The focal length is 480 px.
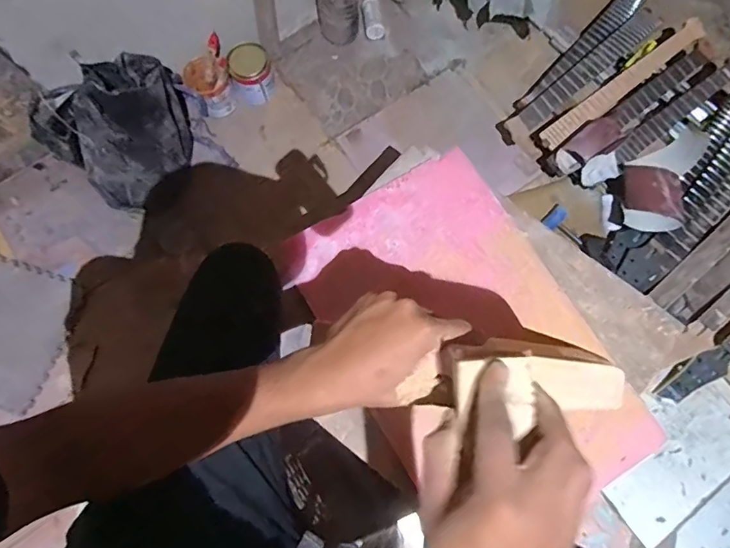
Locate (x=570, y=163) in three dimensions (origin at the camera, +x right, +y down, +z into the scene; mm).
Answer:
(487, -261, 1096)

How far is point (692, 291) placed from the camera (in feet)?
3.34

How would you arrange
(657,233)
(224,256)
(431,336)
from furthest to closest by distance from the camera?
(657,233), (224,256), (431,336)

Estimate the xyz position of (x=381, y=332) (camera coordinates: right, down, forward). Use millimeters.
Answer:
(13, 45, 366)

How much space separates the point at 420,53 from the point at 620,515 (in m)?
1.24

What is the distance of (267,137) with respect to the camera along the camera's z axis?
1.24 metres

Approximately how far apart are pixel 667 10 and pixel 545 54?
0.35 m

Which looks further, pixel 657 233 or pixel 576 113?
pixel 576 113

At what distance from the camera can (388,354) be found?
364 mm

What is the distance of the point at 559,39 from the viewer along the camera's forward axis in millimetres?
1265

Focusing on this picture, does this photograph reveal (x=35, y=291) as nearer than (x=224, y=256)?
No

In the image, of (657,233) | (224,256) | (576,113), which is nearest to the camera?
(224,256)

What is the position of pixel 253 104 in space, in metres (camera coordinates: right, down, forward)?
(-0.283, -0.434, 1.238)

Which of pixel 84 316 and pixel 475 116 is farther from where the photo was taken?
pixel 475 116

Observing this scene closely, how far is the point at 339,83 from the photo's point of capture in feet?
4.11

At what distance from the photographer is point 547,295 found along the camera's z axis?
0.70 meters

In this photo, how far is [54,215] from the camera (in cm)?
122.0

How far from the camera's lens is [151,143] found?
1.07m

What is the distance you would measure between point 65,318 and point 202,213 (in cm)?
38.5

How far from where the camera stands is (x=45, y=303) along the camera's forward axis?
112.9cm

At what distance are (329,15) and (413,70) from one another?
10.20 inches

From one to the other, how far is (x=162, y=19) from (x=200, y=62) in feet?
0.47

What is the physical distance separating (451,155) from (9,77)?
3.933 feet
